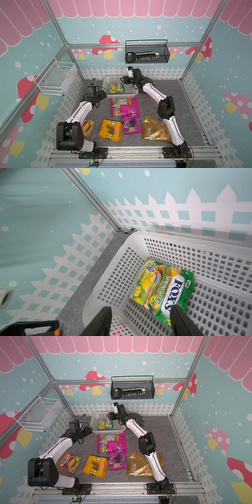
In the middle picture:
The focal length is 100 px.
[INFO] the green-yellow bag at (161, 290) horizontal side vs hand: right
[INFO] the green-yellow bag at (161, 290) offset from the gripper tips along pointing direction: 15 cm
